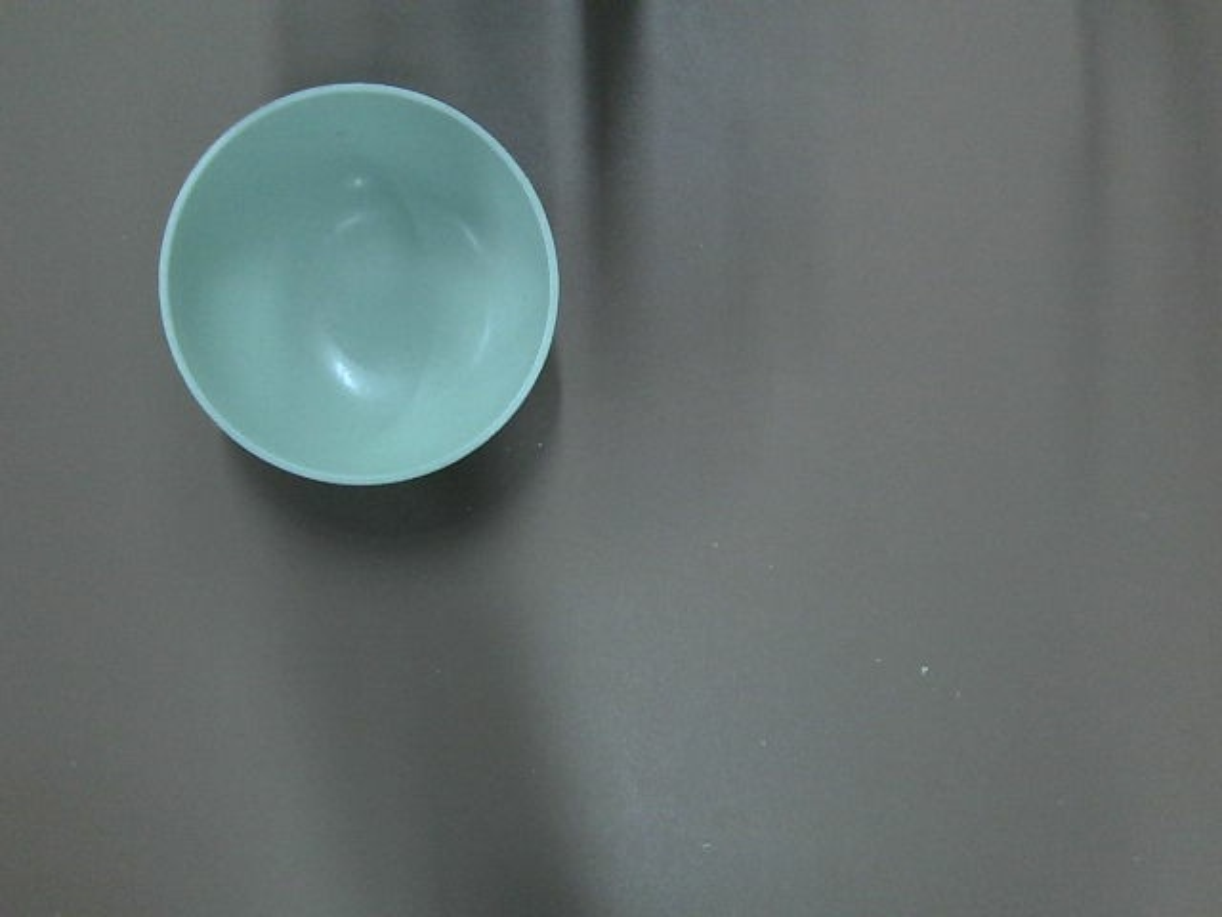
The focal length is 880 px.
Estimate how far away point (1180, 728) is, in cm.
36.5
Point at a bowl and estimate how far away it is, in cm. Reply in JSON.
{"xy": [358, 277], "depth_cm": 35.3}
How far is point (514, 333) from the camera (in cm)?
33.5
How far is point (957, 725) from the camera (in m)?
0.364
